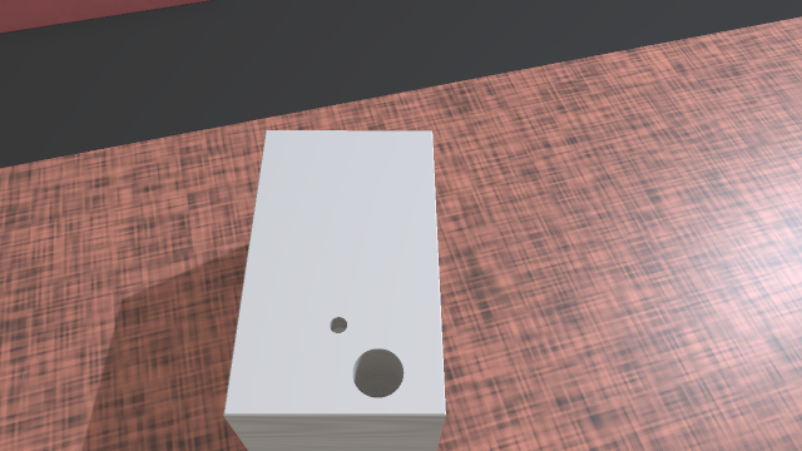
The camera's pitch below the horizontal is 56°.
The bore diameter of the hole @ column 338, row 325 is 0.7 cm.
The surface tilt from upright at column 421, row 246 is 90°.
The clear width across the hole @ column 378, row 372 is 1.8 cm.
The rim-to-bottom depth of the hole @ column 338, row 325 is 0.9 cm.
